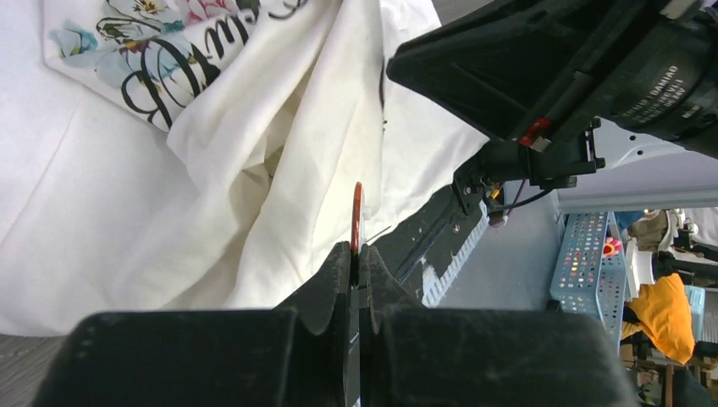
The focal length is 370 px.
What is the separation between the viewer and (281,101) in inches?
7.62

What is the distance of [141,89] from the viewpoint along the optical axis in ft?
0.697

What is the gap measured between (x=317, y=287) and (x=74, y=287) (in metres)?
0.163

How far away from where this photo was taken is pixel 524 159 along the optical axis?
0.482 m

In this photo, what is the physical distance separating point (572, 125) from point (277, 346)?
0.198 m

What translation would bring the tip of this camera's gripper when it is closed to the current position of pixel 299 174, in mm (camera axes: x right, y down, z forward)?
(-29, -35, 47)

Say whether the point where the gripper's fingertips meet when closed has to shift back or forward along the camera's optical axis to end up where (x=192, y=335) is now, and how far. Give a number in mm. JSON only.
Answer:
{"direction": "back", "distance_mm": 117}

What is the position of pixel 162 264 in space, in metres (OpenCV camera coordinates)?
(-0.099, 0.030, 0.183)

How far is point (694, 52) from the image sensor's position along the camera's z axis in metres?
0.163

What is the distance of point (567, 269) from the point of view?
0.733 meters

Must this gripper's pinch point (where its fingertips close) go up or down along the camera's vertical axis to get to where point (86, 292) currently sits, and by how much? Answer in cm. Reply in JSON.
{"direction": "down", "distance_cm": 2.7}

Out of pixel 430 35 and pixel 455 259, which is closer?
pixel 430 35

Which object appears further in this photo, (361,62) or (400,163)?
(400,163)

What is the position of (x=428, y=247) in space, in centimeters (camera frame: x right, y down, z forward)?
(8.1, 5.0, 42.8)

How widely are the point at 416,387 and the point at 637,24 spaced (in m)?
0.185

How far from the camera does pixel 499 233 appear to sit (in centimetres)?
58.3

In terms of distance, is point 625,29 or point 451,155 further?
point 451,155

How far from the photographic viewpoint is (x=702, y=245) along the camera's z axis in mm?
1099

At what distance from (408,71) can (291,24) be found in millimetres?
68

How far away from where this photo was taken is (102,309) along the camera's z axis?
0.194 meters

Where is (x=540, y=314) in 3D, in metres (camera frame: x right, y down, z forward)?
(0.017, 0.010, 0.034)

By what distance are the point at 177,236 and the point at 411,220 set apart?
277 millimetres

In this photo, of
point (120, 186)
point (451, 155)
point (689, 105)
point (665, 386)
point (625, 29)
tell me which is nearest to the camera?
point (625, 29)

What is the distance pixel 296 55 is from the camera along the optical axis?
7.73 inches

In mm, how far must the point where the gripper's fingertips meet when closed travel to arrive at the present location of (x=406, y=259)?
259

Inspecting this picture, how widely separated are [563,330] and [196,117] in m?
0.205

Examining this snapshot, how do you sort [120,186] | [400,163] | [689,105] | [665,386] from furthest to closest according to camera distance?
[665,386]
[400,163]
[120,186]
[689,105]
